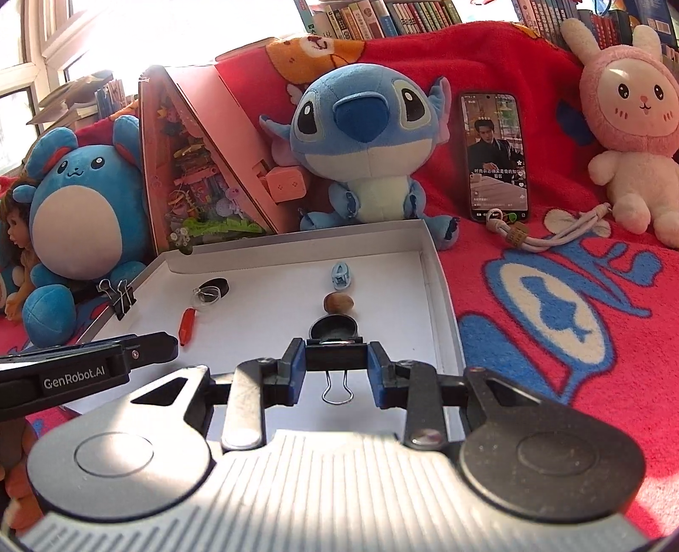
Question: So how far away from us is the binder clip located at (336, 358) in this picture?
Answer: 13.3 cm

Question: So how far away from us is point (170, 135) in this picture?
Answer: 28.4 cm

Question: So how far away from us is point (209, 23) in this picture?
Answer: 45.6 cm

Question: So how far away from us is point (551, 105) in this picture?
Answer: 30.9 cm

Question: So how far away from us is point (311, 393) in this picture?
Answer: 18.4 cm

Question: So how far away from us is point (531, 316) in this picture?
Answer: 19.5 cm

